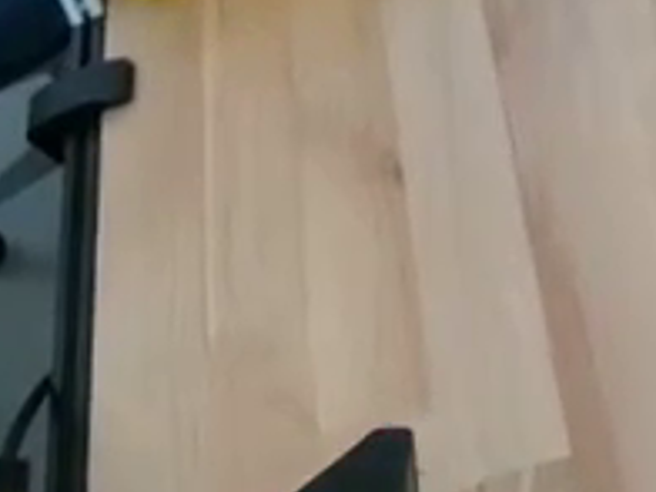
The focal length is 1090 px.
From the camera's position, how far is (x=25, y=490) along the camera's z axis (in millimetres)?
424

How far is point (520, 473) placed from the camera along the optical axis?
354 millimetres

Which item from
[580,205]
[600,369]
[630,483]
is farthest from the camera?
[580,205]

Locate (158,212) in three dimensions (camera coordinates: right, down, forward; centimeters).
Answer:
(-7.3, -1.4, 49.8)

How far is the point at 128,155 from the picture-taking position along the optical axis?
20.65 inches

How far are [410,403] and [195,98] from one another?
203 millimetres

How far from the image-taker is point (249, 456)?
411 millimetres

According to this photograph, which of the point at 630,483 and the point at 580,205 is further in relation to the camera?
the point at 580,205

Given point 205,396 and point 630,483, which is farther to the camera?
point 205,396

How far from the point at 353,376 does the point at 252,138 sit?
0.135 meters

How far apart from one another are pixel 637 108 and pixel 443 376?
0.125 m

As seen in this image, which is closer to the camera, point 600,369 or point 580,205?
point 600,369

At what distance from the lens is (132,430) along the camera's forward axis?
445mm

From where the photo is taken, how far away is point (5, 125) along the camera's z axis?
1.982 m

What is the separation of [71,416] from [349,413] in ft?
0.427

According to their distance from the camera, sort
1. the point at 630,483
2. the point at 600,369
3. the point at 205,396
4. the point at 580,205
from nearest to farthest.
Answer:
1. the point at 630,483
2. the point at 600,369
3. the point at 580,205
4. the point at 205,396

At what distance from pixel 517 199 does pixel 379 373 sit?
0.084 meters

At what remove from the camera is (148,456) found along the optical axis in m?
0.434

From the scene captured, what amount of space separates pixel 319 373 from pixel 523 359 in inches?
3.23

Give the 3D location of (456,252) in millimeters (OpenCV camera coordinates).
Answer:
(50, 3, 409)

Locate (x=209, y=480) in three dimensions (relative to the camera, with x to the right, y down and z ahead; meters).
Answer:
(-0.043, 0.089, 0.415)

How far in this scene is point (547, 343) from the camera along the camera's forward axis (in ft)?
1.222

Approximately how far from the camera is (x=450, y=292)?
0.402 m
